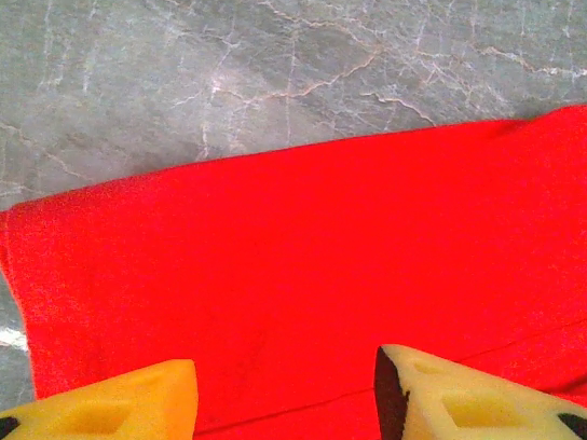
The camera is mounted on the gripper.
the spot at pixel [7, 297] camera depth (centimeters) = 13.1
the spot at pixel [7, 297] → the spot at pixel [316, 289] length (centimeters) = 10.2
depth order the spot at pixel [575, 413] vs the spot at pixel [344, 355] - farther = spot at pixel [344, 355]
camera range to the spot at pixel [385, 137] (centimeters) = 15.7
the spot at pixel [385, 137] / the spot at pixel [344, 355] distance (centimeters) = 8.2
the spot at pixel [303, 339] distance from viewpoint (centimeters) = 15.4
the spot at pixel [499, 202] camera distance (centimeters) = 16.8
